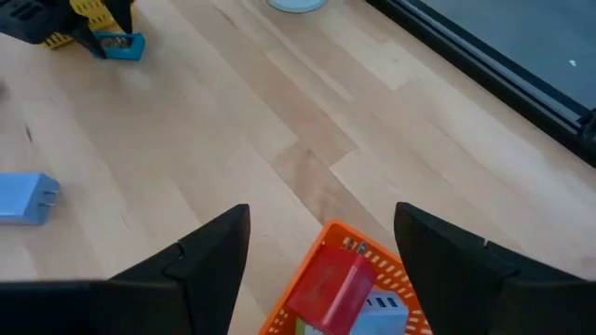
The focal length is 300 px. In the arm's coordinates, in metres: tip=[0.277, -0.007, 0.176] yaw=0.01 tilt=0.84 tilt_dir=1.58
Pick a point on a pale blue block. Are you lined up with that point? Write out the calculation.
Pale blue block: at (30, 190)
Where the gripper would land, going straight down: (310, 272)
Error right in the picture ≈ -0.261 m
Error up in the picture ≈ 0.074 m
Picture right, in the arm's axes = (cos(yaw), sin(yaw)) = (cos(0.01), sin(0.01)) = (1.000, 0.010)
Picture up, in the arm's axes = (-sin(yaw), cos(yaw)) = (-0.010, 1.000)
Move = error right · picture right + error up · picture up = -0.261 · (1.000, 0.010) + 0.074 · (-0.010, 1.000) = (-0.262, 0.071) m
Target = tip + move = (0.277, -0.007) + (-0.262, 0.071) = (0.015, 0.064) m
Distance to move = √((-0.262)² + 0.071²) = 0.271 m
Lined up (within 0.02 m)? 0.271 ≥ 0.02, so no
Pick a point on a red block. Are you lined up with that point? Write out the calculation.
Red block: at (333, 287)
Where the gripper would land, going straight down: (310, 272)
Error right in the picture ≈ 0.016 m
Error up in the picture ≈ -0.011 m
Picture right, in the arm's axes = (cos(yaw), sin(yaw)) = (cos(0.01), sin(0.01)) = (1.000, 0.010)
Picture up, in the arm's axes = (-sin(yaw), cos(yaw)) = (-0.010, 1.000)
Move = error right · picture right + error up · picture up = 0.016 · (1.000, 0.010) + (-0.011) · (-0.010, 1.000) = (0.016, -0.011) m
Target = tip + move = (0.277, -0.007) + (0.016, -0.011) = (0.293, -0.018) m
Distance to move = √(0.016² + (-0.011)²) = 0.019 m
Lined up (within 0.02 m)? 0.019 < 0.02, so yes
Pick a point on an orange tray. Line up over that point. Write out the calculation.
Orange tray: at (338, 235)
Where the gripper would land, going straight down: (310, 272)
Error right in the picture ≈ 0.025 m
Error up in the picture ≈ 0.032 m
Picture right, in the arm's axes = (cos(yaw), sin(yaw)) = (cos(0.01), sin(0.01)) = (1.000, 0.010)
Picture up, in the arm's axes = (-sin(yaw), cos(yaw)) = (-0.010, 1.000)
Move = error right · picture right + error up · picture up = 0.025 · (1.000, 0.010) + 0.032 · (-0.010, 1.000) = (0.025, 0.032) m
Target = tip + move = (0.277, -0.007) + (0.025, 0.032) = (0.302, 0.025) m
Distance to move = √(0.025² + 0.032²) = 0.041 m
Lined up before moving (within 0.02 m)? 0.041 ≥ 0.02, so no
